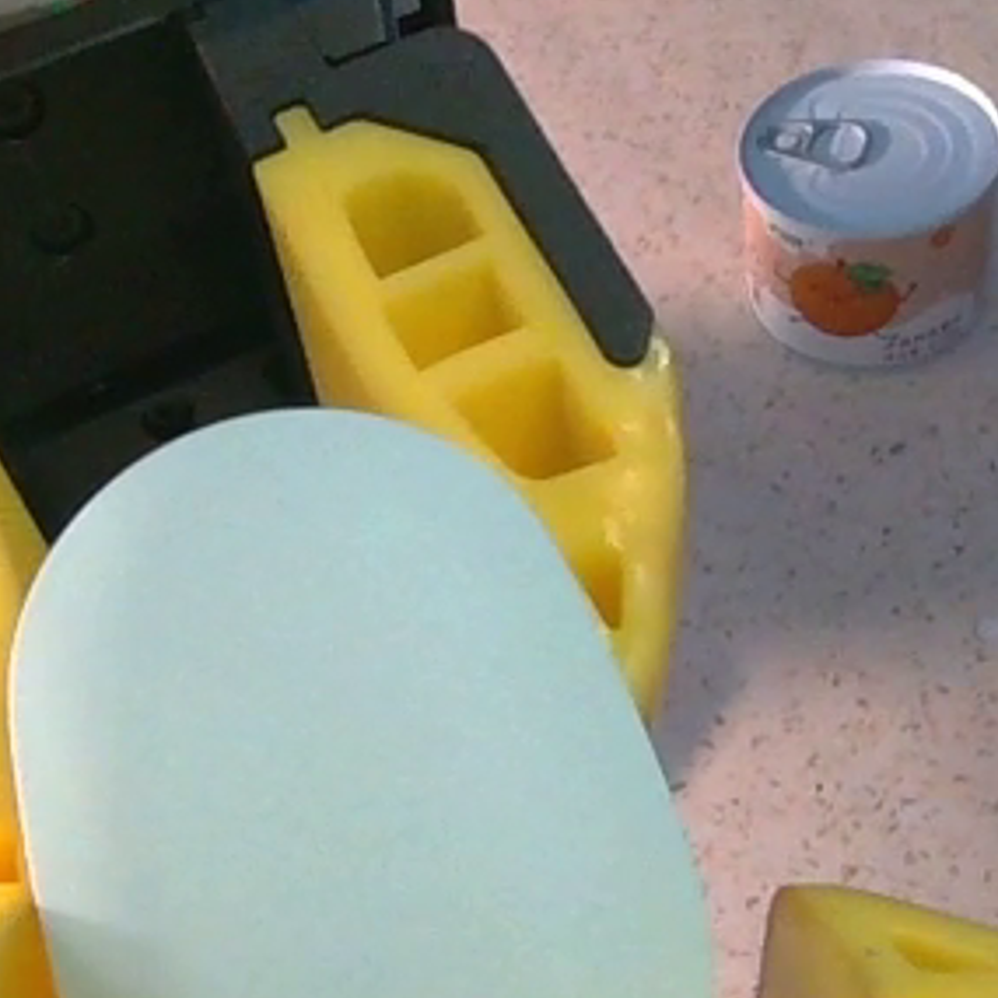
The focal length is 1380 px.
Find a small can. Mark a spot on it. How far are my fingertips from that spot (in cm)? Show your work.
Where the fingertips would meet: pixel (414, 957), depth: about 9.3 cm
Small can: pixel (873, 155), depth: about 40.0 cm
Forward = object depth - fingertip depth = 40.0 - 9.3 = 30.7 cm
Right of the fingertips: about 13.9 cm
Down from the fingertips: about -12.0 cm
Total distance = sqrt(forward^2 + right^2 + down^2) = sqrt(30.7^2 + 13.9^2 + (-12.0)^2) = 35.8 cm
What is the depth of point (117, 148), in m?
0.14
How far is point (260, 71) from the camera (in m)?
0.13
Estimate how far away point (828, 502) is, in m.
0.40
